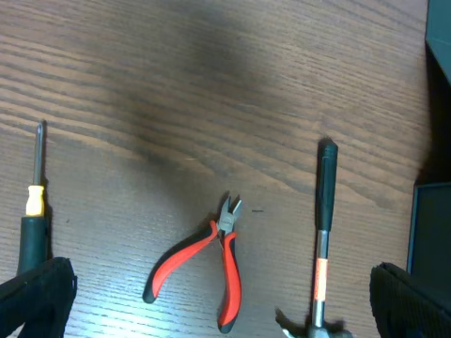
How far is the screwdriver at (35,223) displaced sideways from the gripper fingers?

14.0 cm to the left

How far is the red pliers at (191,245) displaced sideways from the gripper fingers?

2.6 cm to the left

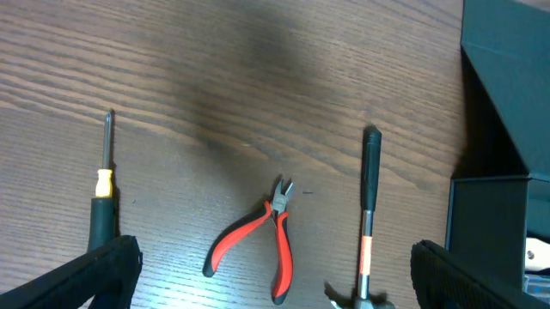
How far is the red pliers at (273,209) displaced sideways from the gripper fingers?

0.3 cm to the left

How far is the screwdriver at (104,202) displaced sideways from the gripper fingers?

14.0 cm to the left

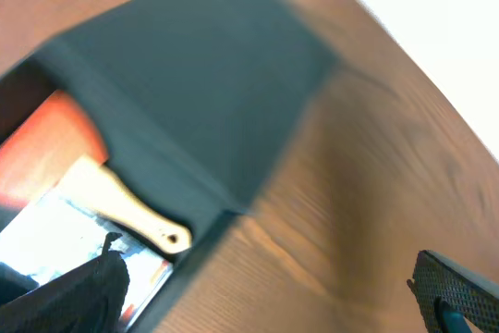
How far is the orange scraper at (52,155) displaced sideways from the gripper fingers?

20.1 cm to the left

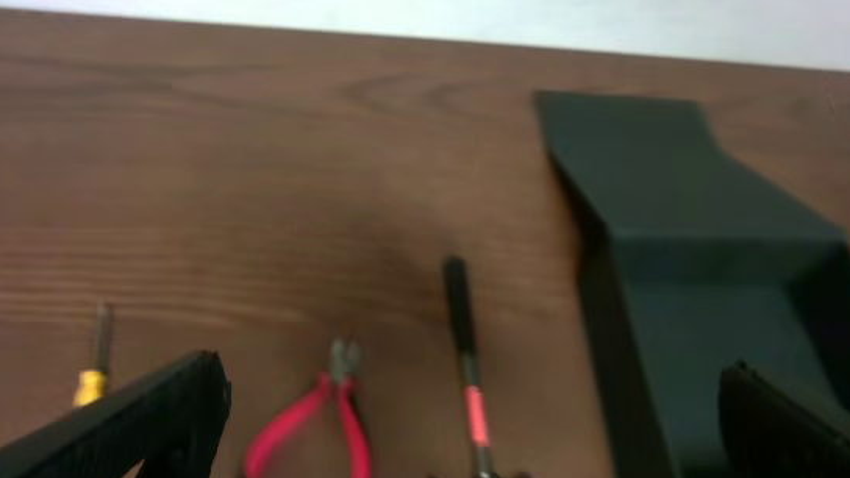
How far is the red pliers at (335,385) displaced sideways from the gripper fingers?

9.6 cm to the left

